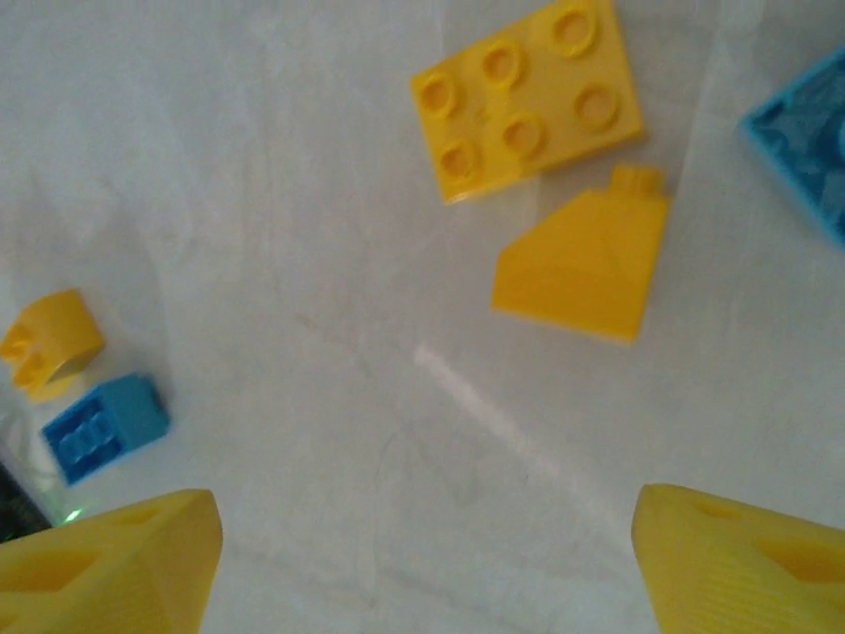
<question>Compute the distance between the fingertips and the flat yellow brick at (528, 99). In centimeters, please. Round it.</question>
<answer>9cm</answer>
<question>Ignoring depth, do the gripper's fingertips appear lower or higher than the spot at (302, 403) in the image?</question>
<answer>Lower</answer>
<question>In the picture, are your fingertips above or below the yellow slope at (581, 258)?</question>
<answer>Below</answer>
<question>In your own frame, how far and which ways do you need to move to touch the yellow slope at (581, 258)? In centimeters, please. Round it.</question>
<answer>Right: 3cm, then up: 4cm, then forward: 3cm</answer>
